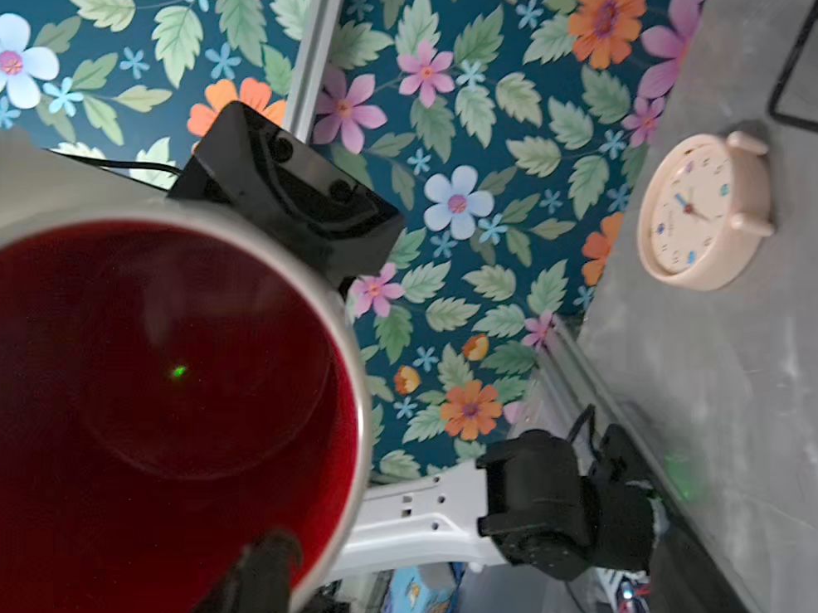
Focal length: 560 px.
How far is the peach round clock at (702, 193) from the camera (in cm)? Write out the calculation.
Actual size ≈ 12.9 cm
Edges: (699, 134), (709, 289)
Size in the image = √((709 - 699)² + (289 - 134)²) = 155 px
Distance = focal length × actual size / size in the image = 560 × 12.9 / 155 = 46.6 cm
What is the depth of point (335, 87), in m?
0.65
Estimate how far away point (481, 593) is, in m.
0.75
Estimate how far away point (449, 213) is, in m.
0.71
